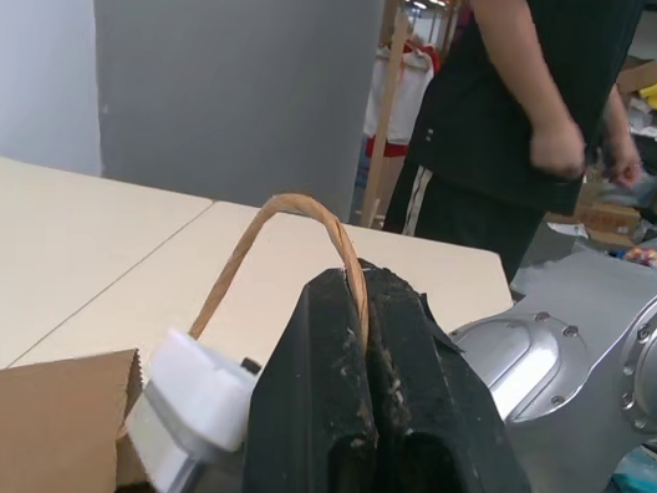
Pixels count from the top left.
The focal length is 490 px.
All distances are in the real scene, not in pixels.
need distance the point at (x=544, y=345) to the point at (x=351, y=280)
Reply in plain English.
Straight line: 13.0 centimetres.
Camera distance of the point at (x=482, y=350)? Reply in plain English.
About 18.6 centimetres.
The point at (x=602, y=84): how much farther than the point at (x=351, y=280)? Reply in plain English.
Just about 70.9 centimetres.
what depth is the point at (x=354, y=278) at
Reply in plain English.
The camera is 7.9 centimetres from the point at (x=354, y=278).
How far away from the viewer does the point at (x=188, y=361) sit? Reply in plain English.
9.0 centimetres from the camera.
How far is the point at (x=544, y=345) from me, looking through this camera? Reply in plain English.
18.1 centimetres or so.
